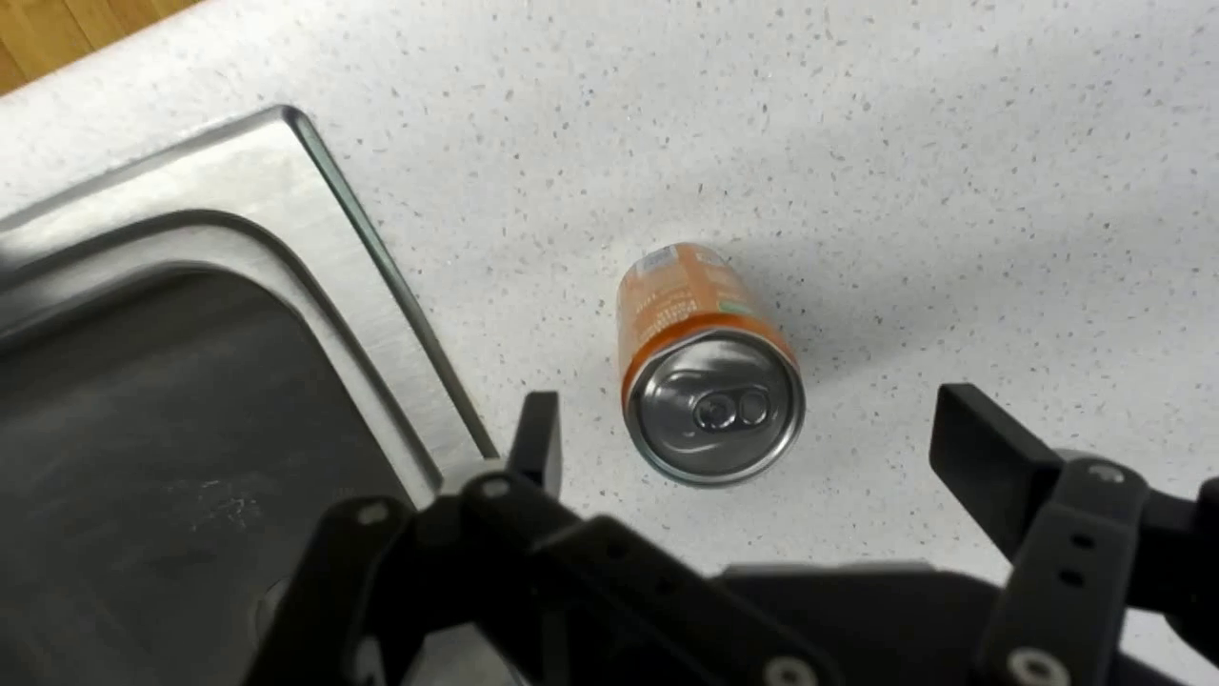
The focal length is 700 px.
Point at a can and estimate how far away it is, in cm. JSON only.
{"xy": [712, 387], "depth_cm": 20.6}
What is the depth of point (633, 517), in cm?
34.4
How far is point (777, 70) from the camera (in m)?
0.275
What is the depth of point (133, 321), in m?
0.421
